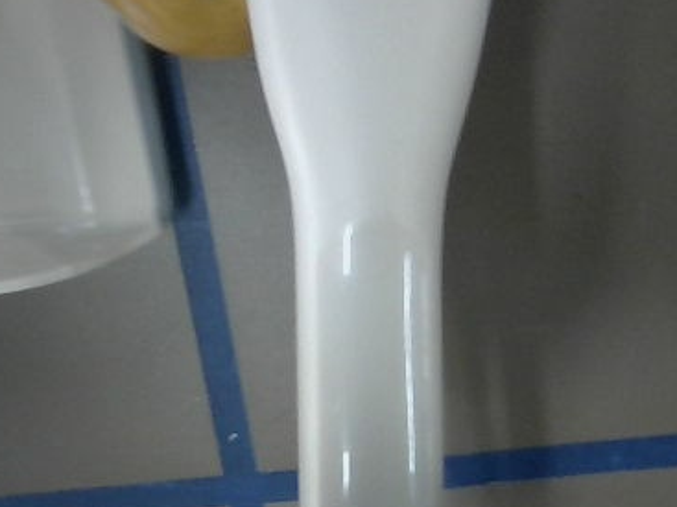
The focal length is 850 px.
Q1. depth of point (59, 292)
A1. 22.7 centimeters

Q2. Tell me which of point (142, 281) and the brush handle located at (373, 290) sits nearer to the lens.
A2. the brush handle located at (373, 290)

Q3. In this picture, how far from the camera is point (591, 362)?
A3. 22.2 centimeters

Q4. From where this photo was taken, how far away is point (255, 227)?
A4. 21.9 centimeters

